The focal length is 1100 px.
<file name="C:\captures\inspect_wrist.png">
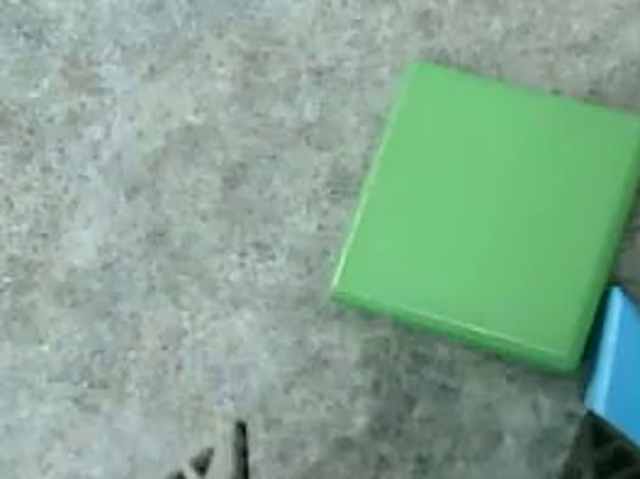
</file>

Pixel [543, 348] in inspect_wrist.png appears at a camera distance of 5.2 inches.
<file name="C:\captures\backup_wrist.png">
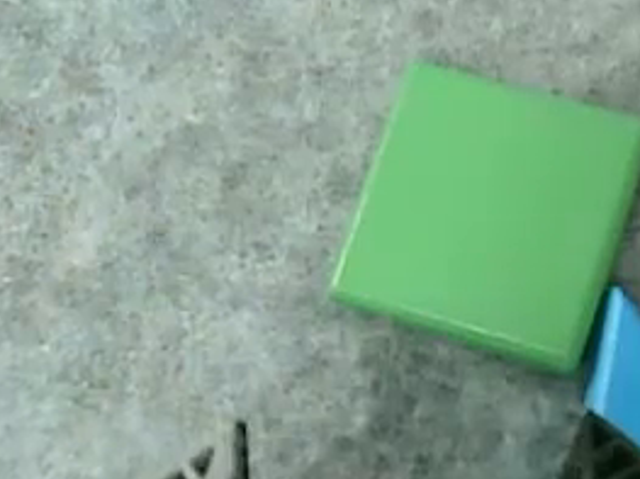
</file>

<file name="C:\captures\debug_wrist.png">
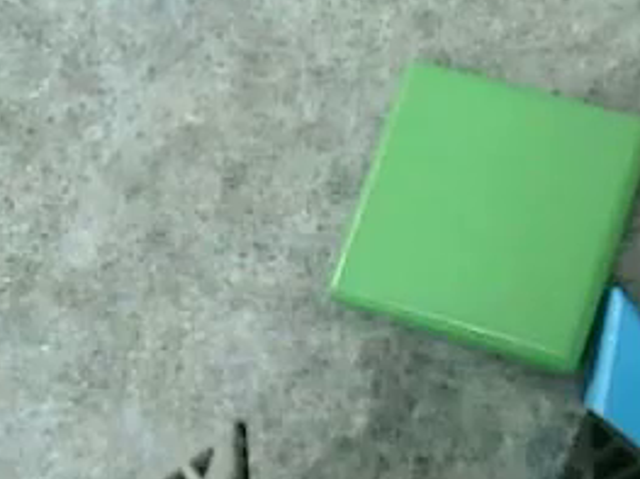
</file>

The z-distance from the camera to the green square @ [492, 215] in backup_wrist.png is 5.4 inches.
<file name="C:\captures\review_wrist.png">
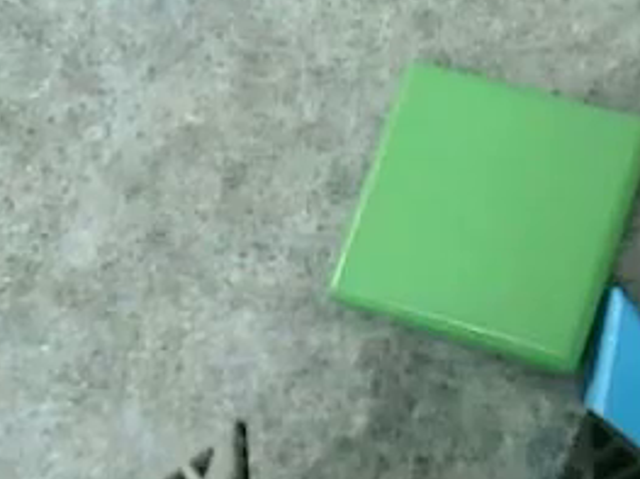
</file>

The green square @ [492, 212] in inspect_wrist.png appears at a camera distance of 5.4 inches.
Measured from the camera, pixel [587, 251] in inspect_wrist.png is 5.2 inches away.
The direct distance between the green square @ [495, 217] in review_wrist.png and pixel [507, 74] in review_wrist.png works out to 1.0 inches.
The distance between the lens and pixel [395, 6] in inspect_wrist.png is 6.1 inches.
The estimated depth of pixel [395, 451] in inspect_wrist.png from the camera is 5.4 inches.
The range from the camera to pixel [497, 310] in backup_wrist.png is 5.2 inches.
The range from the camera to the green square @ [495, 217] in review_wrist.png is 5.3 inches.
